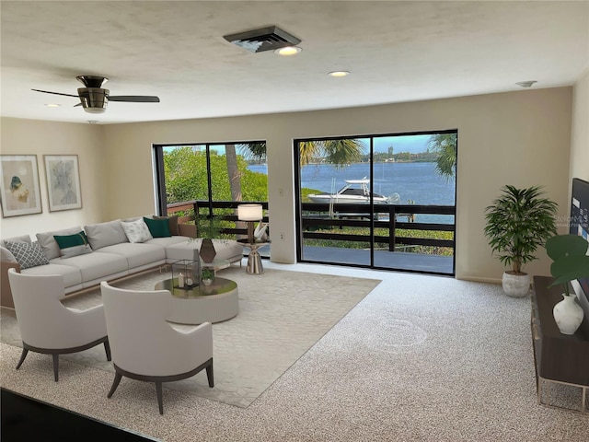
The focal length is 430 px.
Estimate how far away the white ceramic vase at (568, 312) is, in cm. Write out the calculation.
Endpoints: (571, 294), (570, 335)
Actual span ≈ 28.1 cm
Span in the image = √((571 - 570)² + (335 - 294)²) = 41 px
Depth = focal length × actual span / span in the image = 430 × 28.1 / 41 = 294.7 cm
